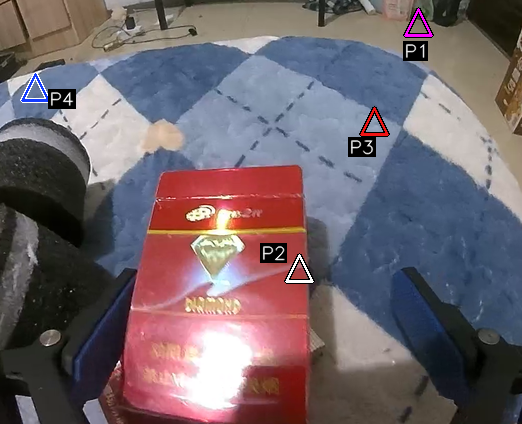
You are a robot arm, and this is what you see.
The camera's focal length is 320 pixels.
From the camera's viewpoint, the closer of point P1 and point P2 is point P2.
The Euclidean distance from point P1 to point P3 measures 69.5in.
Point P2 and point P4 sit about 15.4in from each other.
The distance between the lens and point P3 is 8.3in.
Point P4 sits 11.9in from the camera.
